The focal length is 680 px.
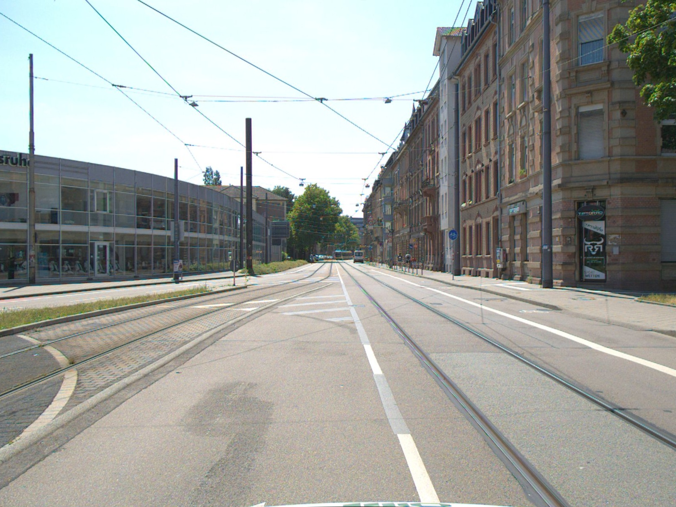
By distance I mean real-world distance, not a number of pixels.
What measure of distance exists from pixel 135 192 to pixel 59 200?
22.4ft

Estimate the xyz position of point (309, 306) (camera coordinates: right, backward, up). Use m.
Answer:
(-0.85, -20.57, -1.50)

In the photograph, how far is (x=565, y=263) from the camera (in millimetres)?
27541

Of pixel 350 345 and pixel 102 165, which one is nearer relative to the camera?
pixel 350 345

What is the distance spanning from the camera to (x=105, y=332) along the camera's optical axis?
13.9 metres

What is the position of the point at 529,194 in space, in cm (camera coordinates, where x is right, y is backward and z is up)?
(897, -3160, 265)

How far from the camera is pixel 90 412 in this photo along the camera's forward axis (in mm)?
6531

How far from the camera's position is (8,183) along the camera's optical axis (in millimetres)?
41851

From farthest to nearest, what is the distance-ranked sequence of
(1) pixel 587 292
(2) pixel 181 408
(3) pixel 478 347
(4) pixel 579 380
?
(1) pixel 587 292
(3) pixel 478 347
(4) pixel 579 380
(2) pixel 181 408

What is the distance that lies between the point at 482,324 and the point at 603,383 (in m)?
7.07

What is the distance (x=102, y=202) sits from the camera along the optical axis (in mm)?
48243

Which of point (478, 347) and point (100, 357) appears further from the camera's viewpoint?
point (478, 347)

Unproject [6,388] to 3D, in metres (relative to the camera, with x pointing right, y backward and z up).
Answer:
(-3.87, -8.12, -1.50)

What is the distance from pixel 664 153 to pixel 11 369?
24.6 m

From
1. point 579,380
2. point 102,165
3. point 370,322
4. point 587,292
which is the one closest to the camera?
point 579,380

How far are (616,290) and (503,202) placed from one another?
12.9 meters

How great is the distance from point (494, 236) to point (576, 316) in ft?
77.7

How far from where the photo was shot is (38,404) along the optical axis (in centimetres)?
707

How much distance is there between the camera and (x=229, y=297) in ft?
82.7

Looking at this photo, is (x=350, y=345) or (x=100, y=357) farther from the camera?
(x=350, y=345)

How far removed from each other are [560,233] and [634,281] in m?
3.46

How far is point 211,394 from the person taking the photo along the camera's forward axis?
7.53 m

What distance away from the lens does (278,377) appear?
8599 millimetres
